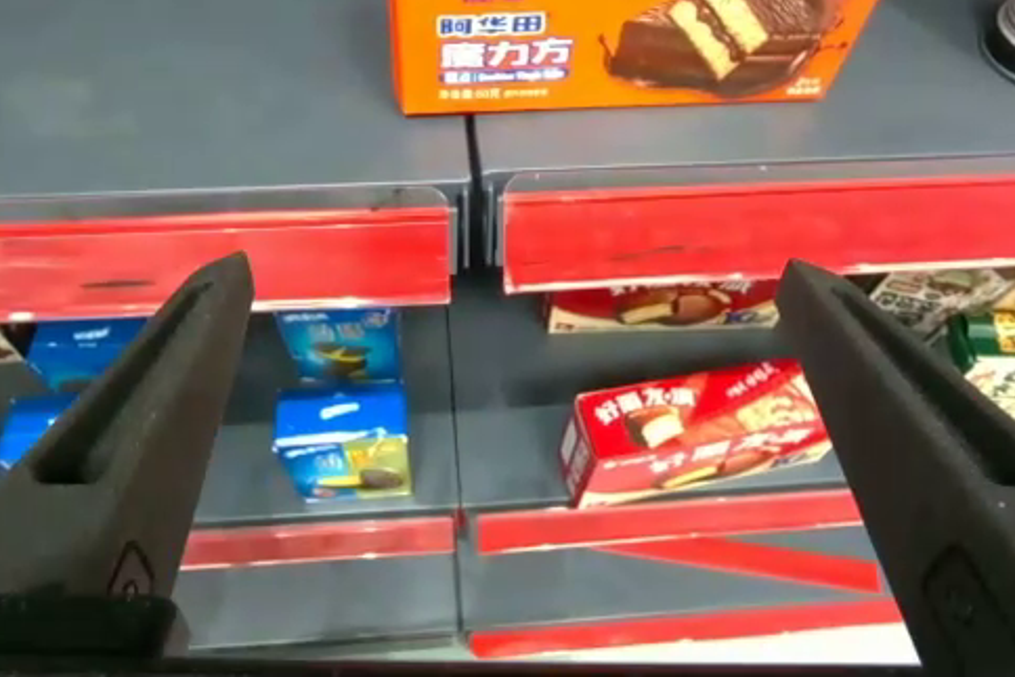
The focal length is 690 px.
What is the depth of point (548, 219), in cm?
26.7
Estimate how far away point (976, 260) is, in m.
0.285
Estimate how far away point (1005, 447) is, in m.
0.080
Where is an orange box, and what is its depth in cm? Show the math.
Pixel: (560, 15)
Edge pixels: (393, 18), (865, 18)
Span in pixels = 865 - 393 = 472 px
True span ~ 17.6 cm
Distance = focal length * true span / span in pixels = 690 * 17.6 / 472 = 25.7 cm
